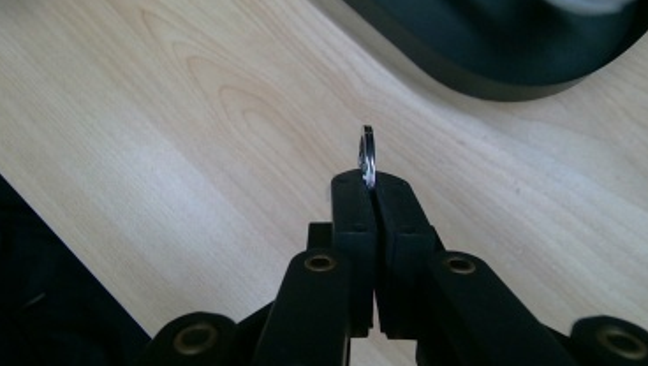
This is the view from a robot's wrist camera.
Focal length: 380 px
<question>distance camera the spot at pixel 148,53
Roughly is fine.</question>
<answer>The spot at pixel 148,53 sits about 0.25 metres away.</answer>
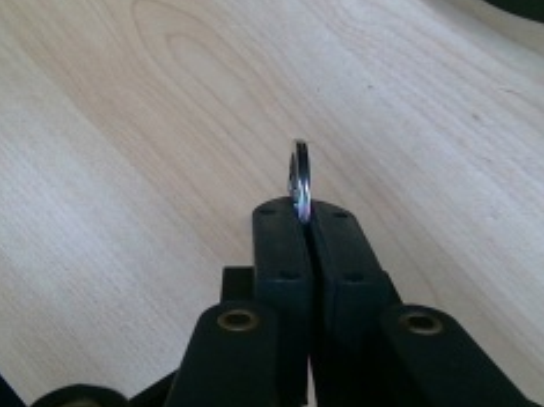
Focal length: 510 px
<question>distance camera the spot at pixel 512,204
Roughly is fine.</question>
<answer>The spot at pixel 512,204 sits about 0.18 metres away.</answer>
